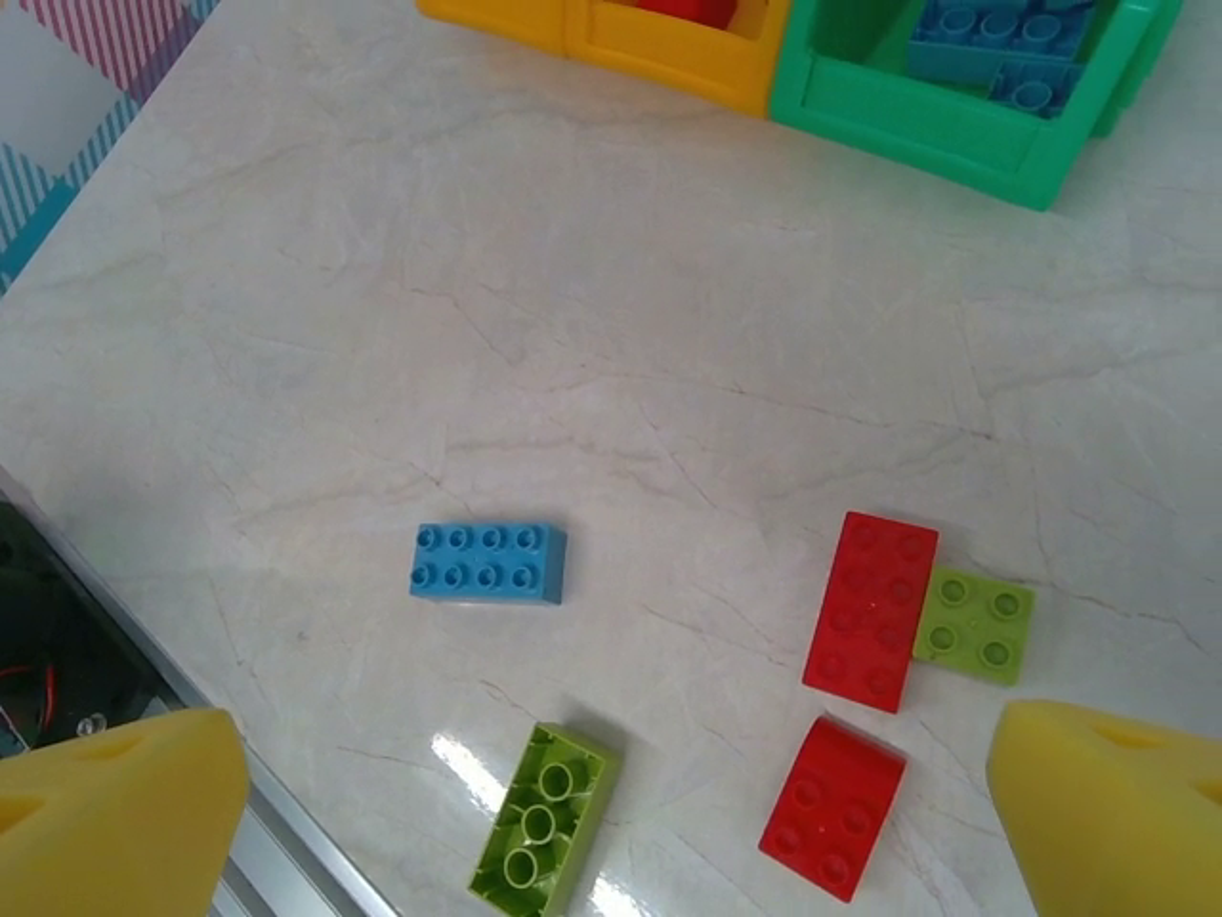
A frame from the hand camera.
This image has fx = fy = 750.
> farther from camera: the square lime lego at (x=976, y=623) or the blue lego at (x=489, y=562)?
the blue lego
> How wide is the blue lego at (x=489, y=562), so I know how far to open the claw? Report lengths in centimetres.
3cm
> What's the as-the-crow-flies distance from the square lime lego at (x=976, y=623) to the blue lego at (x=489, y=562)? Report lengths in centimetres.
18cm
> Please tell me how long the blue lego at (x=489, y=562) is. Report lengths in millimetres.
67mm
